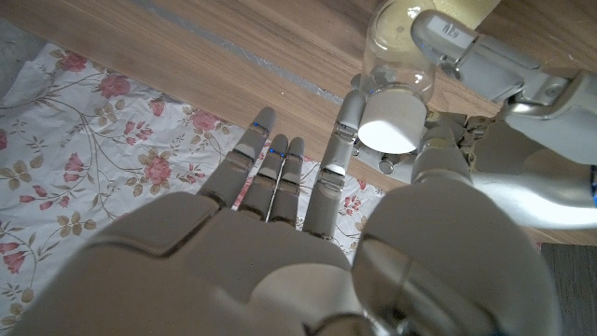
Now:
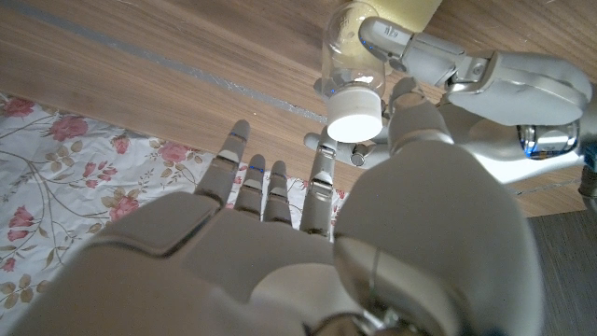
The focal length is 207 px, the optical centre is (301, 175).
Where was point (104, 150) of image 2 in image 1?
[143, 111]
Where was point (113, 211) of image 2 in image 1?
[147, 168]
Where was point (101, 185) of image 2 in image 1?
[138, 143]
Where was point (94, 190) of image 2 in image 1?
[132, 147]
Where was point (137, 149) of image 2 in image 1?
[171, 114]
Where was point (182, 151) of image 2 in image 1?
[211, 120]
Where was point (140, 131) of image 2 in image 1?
[175, 96]
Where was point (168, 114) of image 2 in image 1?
[200, 83]
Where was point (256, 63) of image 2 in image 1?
[287, 40]
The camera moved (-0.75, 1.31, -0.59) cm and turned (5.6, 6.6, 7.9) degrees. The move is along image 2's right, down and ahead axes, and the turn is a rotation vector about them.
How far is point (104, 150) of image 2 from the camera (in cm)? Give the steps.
Match in image 1: (143, 111)
Lens distortion: small
Without the rotation = (143, 111) rotated by (-5.6, -6.6, -7.9) degrees = (99, 153)
Shift in x = 99 - 104 = -5 px, too small to triangulate
Depth by eye ≈ 46.1 cm
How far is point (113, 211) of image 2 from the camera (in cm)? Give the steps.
Match in image 1: (147, 168)
Lens distortion: small
Without the rotation = (147, 168) rotated by (-5.6, -6.6, -7.9) degrees = (107, 214)
Shift in x = 107 - 113 = -6 px, too small to triangulate
Depth by eye ≈ 44.5 cm
